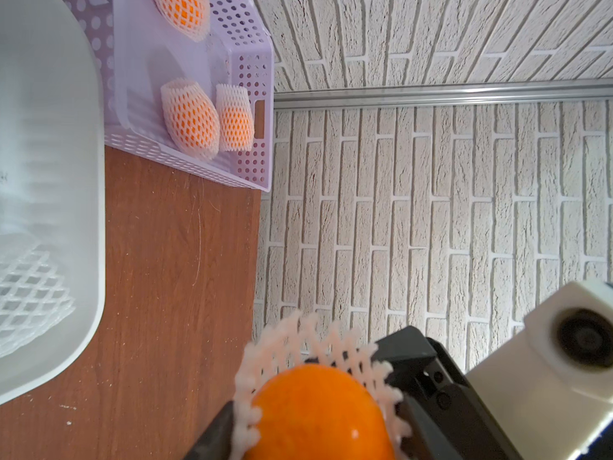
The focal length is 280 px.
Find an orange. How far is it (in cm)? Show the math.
Position in the image: (324, 446)
Edges: (257, 427), (385, 427)
Size in the image = 385 - 257 = 128 px
True size: about 3.8 cm
Depth = focal length * true size / size in the image = 280 * 3.8 / 128 = 8.3 cm
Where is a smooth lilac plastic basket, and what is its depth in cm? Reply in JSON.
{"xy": [145, 54], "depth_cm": 33.1}
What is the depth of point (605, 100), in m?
0.620
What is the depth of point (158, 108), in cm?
35.4
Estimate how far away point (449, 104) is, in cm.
67.8
